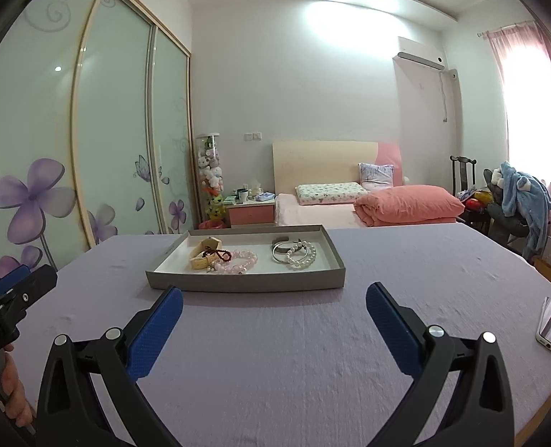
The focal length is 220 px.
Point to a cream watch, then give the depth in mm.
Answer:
(200, 251), 441 mm

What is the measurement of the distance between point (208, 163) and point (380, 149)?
187.7cm

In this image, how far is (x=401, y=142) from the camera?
2221 millimetres

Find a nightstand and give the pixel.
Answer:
(252,210)

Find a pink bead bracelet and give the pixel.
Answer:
(241, 262)

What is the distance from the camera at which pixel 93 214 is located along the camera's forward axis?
0.854m

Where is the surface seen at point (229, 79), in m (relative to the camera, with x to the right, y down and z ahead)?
(-0.510, -1.601, 2.034)

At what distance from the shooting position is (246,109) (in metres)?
2.152

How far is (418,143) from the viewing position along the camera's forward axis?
2.216 meters

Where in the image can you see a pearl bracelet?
(302, 257)

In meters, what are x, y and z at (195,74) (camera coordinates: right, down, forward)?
(-0.915, -1.708, 1.997)

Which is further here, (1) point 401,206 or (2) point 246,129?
(2) point 246,129

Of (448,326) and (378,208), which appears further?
(378,208)

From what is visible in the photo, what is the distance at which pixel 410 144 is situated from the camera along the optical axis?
87.52 inches

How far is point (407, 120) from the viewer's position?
214.0cm

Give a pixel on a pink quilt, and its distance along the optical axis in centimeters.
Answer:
(411, 205), 115.2 centimeters

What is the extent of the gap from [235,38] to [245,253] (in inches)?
104.65

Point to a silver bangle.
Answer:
[281,249]

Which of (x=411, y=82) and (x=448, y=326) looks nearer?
(x=448, y=326)

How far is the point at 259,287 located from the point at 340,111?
2378 mm

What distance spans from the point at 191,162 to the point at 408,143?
8.394ft

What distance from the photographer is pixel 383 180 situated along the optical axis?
2.137 m

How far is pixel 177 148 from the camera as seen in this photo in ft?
6.166
